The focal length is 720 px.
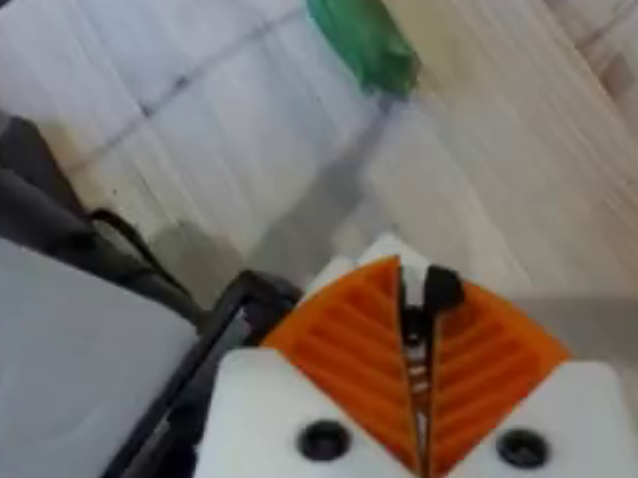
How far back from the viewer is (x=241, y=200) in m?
0.426

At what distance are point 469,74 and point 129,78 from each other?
0.200 meters

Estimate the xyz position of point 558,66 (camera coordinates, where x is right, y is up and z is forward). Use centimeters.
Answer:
(13.3, 9.7, 39.2)

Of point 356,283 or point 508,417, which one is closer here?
point 508,417

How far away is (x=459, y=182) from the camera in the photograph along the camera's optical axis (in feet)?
1.310

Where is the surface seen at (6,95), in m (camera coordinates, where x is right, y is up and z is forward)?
(-0.186, 0.086, 0.464)

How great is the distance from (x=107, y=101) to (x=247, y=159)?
0.093 m

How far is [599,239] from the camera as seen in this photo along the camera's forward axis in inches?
14.95

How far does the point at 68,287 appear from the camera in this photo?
0.185 metres

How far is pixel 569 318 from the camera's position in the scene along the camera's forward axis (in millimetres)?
380

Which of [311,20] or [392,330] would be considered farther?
[311,20]

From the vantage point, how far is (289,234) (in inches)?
16.47

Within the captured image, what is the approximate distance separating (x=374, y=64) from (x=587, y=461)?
0.958ft

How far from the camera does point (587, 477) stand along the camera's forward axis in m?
0.124

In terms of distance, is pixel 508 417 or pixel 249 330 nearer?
pixel 508 417

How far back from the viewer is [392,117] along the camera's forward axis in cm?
41.0

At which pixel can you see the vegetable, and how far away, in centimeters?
[360,22], 38.6 centimeters

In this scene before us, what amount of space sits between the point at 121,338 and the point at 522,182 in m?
0.258
